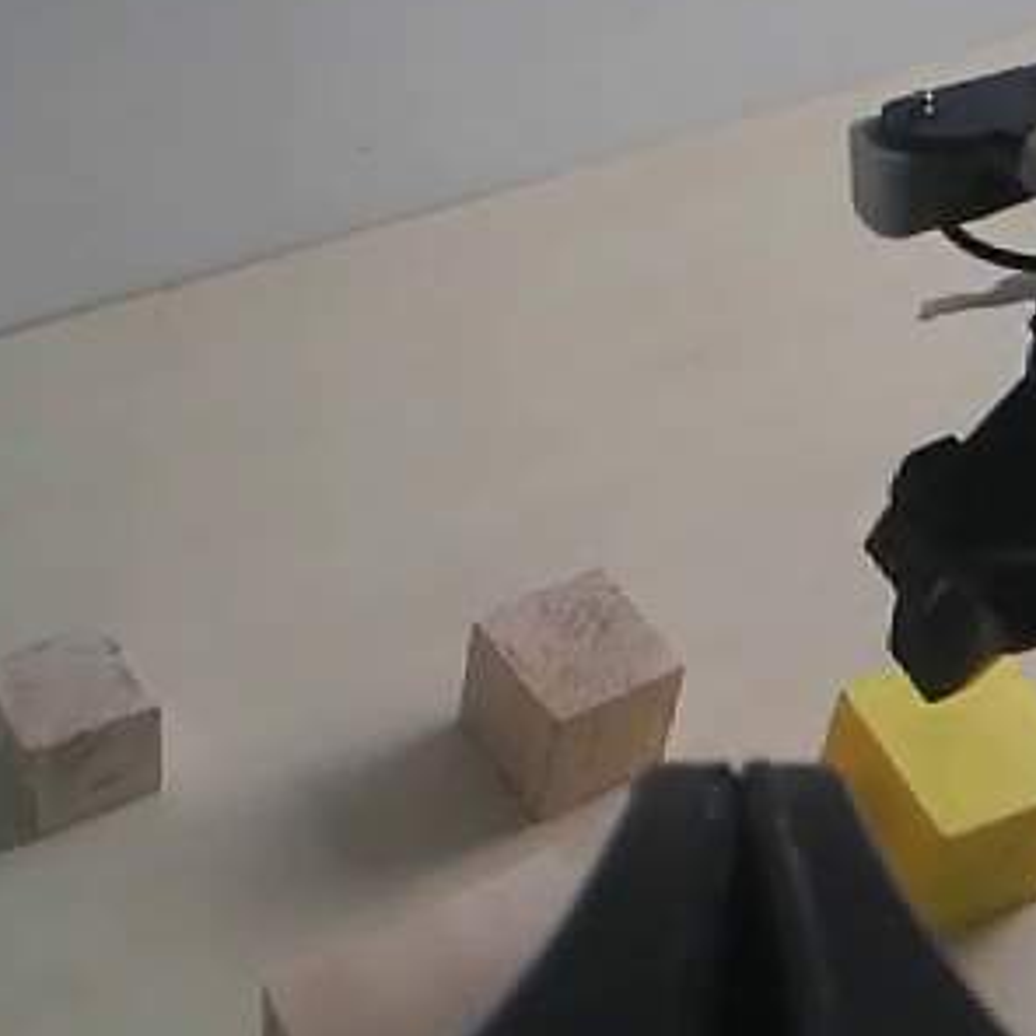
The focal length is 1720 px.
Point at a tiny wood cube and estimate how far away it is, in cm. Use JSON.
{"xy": [568, 684], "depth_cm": 53.1}
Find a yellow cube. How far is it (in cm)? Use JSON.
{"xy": [971, 789], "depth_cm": 51.5}
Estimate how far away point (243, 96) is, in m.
0.689
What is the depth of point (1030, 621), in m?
0.444
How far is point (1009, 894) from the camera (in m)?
0.550
